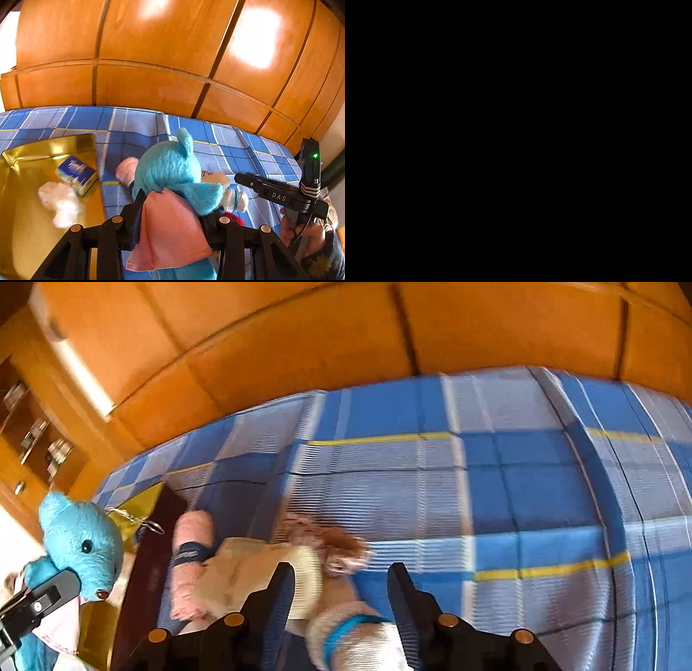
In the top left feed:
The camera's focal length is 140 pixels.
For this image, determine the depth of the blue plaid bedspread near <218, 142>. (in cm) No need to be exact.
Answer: about 47 centimetres
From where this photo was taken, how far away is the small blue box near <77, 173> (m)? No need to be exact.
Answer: about 0.20 metres
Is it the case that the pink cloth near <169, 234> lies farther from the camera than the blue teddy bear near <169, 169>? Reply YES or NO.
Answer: NO
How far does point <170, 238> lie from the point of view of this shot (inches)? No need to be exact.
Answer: about 3 inches
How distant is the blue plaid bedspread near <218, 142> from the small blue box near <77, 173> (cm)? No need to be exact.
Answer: about 42 centimetres
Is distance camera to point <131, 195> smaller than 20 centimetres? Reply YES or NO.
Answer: NO
